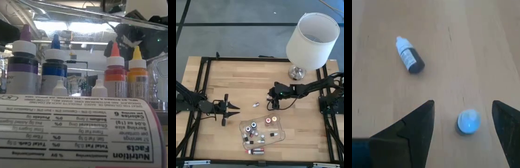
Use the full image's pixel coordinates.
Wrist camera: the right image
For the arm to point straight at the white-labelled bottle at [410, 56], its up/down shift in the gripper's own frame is 3 cm up.
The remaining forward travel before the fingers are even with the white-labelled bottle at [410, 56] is 6 cm.
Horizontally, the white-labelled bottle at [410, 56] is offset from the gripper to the left.
